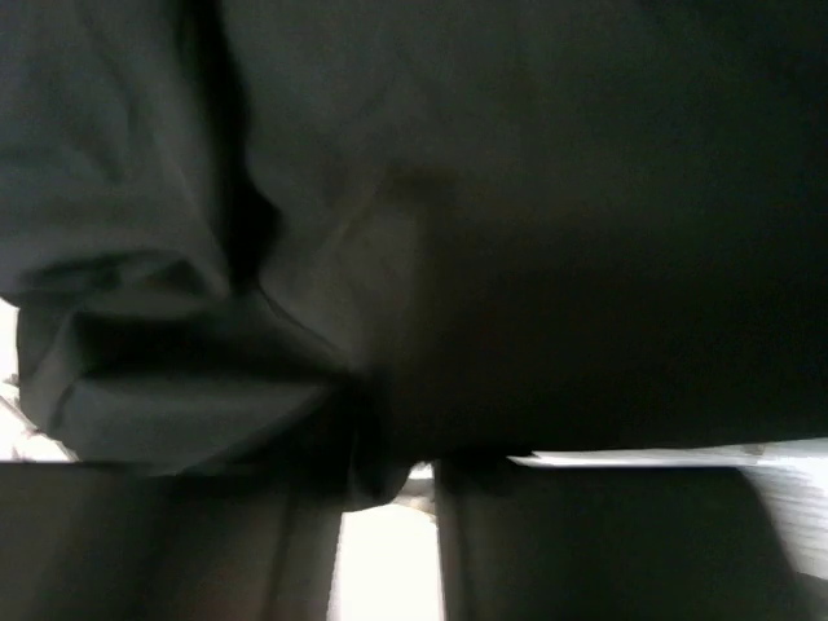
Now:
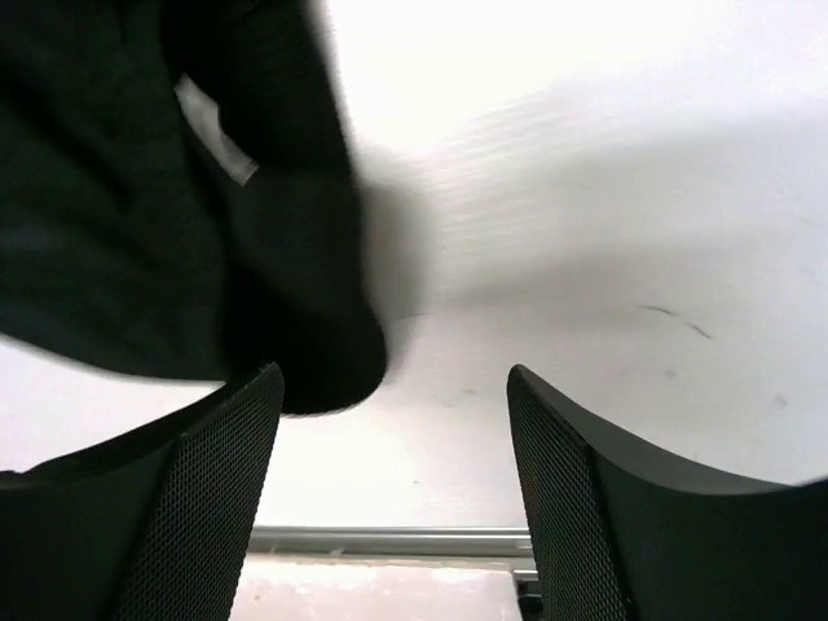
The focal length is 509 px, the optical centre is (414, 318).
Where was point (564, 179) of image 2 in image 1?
out of view
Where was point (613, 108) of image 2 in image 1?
out of view
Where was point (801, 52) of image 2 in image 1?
out of view
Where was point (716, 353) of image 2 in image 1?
out of view
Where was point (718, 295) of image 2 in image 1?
out of view
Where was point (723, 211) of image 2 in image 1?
out of view
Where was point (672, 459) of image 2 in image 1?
on the gripper
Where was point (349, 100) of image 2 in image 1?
out of view
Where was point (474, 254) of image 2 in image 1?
out of view
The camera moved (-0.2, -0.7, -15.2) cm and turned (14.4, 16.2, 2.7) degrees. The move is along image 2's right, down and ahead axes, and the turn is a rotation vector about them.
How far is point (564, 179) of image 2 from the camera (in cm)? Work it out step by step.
Match in image 1: out of view, so can't triangulate
Depth by eye ≈ 21.5 cm
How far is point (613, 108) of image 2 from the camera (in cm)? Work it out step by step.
Match in image 1: out of view, so can't triangulate
Depth by eye ≈ 19.8 cm
